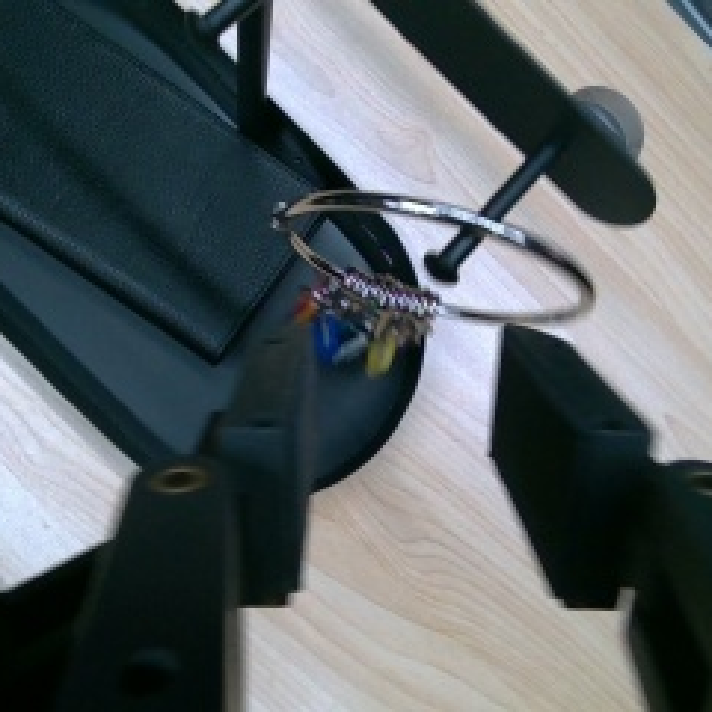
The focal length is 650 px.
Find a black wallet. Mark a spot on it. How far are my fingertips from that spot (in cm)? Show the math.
Where the fingertips would meet: pixel (403, 393), depth: about 11.2 cm
Black wallet: pixel (45, 123), depth: about 30.2 cm
Forward = object depth - fingertip depth = 30.2 - 11.2 = 19.0 cm
Right of the fingertips: about -15.3 cm
Down from the fingertips: about -11.6 cm
Straight-line distance = sqrt(forward^2 + right^2 + down^2) = sqrt(19.0^2 + (-15.3)^2 + (-11.6)^2) = 27.0 cm
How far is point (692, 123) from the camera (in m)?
0.356
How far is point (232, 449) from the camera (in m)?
0.075
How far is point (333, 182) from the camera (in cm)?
31.2
